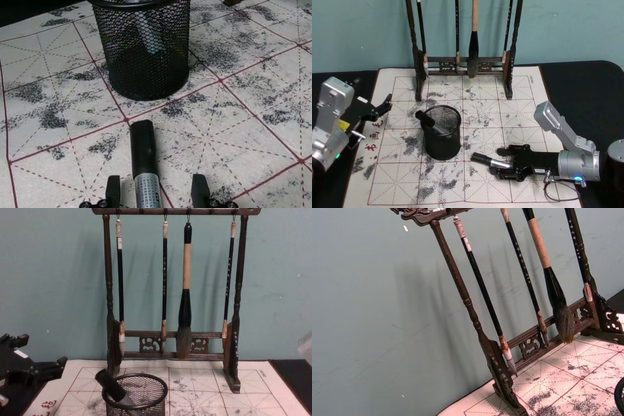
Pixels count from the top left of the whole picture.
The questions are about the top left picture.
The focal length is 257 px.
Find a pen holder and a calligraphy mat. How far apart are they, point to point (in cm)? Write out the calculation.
Pen holder: at (152, 59), depth ≈ 21.2 cm
Calligraphy mat: at (275, 92), depth ≈ 23.4 cm
Difference in the image plane ≈ 11.7 cm
Depth difference = 23.4 - 21.2 = 2.2 cm
Total distance = √(difference in the image plane² + depth difference²) = √(11.7² + 2.2²) = 11.9 cm
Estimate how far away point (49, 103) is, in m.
0.252
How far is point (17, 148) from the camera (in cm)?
21.7
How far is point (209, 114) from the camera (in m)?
0.225
